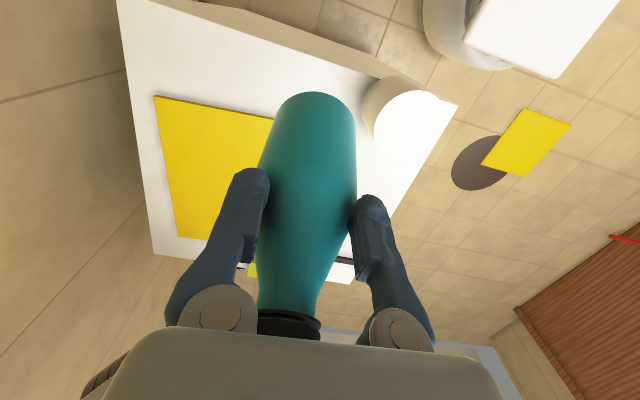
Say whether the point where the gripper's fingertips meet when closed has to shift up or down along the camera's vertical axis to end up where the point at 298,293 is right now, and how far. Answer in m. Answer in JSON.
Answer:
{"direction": "down", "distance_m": 0.037}

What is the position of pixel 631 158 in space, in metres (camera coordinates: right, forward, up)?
(1.965, 1.536, 0.262)

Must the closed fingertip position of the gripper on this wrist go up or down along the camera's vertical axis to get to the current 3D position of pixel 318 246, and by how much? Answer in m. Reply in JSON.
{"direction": "down", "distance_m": 0.020}

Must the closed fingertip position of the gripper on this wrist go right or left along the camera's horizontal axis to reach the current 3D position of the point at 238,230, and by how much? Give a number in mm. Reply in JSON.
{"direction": "left", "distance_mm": 23}

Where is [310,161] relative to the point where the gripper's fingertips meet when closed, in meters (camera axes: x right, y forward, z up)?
(0.000, -0.002, 0.020)

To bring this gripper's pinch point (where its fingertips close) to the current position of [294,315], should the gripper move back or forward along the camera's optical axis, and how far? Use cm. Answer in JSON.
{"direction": "back", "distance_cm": 3.2}

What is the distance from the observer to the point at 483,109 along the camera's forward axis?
1325mm

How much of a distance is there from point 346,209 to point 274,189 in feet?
0.12

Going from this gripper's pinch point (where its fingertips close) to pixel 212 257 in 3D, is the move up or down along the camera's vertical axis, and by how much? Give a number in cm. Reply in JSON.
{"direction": "down", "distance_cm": 1.7}

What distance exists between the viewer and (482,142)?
144.0 centimetres

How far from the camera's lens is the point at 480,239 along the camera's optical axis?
1935 millimetres

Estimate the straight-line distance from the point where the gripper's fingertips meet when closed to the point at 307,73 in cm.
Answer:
38.3

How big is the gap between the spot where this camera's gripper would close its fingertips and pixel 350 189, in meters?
0.02

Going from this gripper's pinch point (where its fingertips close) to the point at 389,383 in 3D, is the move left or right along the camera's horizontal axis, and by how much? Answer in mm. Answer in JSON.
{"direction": "right", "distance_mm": 17}

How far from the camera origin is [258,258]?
0.365ft

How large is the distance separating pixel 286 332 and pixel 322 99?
0.14 m

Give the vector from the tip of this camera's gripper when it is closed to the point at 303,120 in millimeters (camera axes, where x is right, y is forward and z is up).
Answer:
(-5, 22, 48)

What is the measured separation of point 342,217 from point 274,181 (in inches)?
1.49

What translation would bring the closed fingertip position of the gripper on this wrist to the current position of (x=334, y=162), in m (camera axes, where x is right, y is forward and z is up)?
(0.012, 0.005, 0.020)

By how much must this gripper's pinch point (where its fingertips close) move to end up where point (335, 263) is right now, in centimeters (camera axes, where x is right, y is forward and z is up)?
(5.2, 62.1, -19.3)
